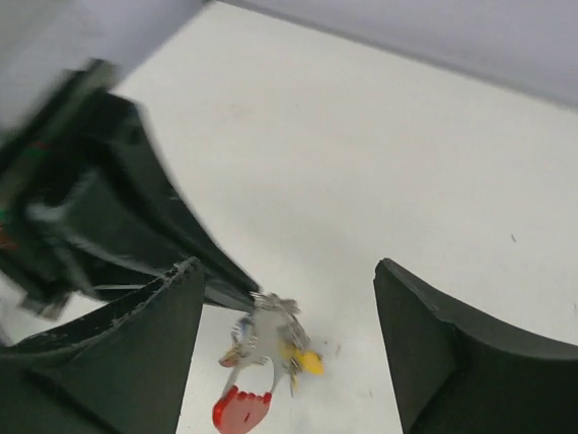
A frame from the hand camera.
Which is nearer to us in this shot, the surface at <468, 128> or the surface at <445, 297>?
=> The surface at <445, 297>
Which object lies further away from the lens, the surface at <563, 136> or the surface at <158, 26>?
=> The surface at <158, 26>
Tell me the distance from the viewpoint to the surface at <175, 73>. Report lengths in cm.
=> 75.8 cm
